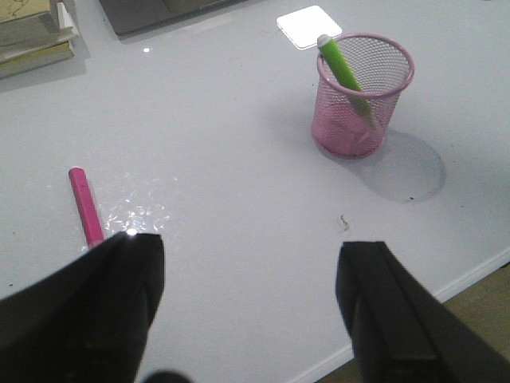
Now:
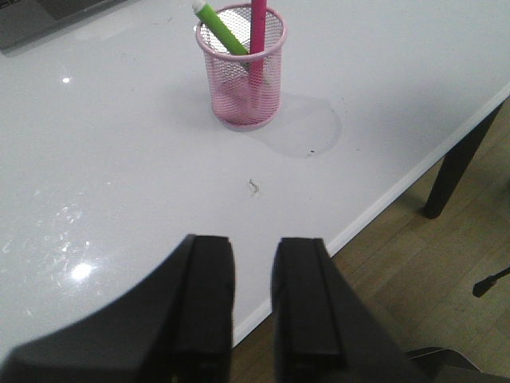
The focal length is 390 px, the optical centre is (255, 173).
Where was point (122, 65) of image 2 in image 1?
[228, 70]
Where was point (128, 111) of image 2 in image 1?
[228, 118]
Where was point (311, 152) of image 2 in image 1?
[411, 198]
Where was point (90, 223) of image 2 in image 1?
[179, 226]
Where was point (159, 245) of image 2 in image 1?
[242, 264]
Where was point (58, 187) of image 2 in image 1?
[154, 184]
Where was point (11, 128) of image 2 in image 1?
[119, 115]
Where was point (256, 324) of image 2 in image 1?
[329, 372]
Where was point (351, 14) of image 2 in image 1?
[473, 53]
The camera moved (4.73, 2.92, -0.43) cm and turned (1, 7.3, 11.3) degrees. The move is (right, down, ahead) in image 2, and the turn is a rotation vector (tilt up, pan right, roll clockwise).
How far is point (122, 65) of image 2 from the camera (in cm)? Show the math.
Same point in image 1: (228, 70)
Lens distortion: small
Corrected for the turn = (228, 70) rotated by (-1, -7.3, -11.3) degrees = (158, 88)
Shift in x = 158 − 122 = 36 px
Pixels from centre = 158 − 255 = -97 px
Depth = (focal length × move right − pixels from centre × move ahead) ÷ shift = (390 × 4.73 − (-97) × (-0.43)) ÷ 36 = (1844.7 − 41.71) ÷ 36 = 1802.99 ÷ 36 = 50.1 cm
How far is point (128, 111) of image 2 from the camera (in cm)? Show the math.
Same point in image 1: (228, 118)
Lens distortion: small
Corrected for the turn = (228, 118) rotated by (-1, -7.3, -11.3) degrees = (168, 135)
Shift in x = 168 − 128 = 40 px
Pixels from centre = 168 − 255 = -87 px
Depth = (focal length × move right − pixels from centre × move ahead) ÷ shift = (390 × 4.73 − (-87) × (-0.43)) ÷ 40 = (1844.7 − 37.41) ÷ 40 = 1807.29 ÷ 40 = 45.2 cm
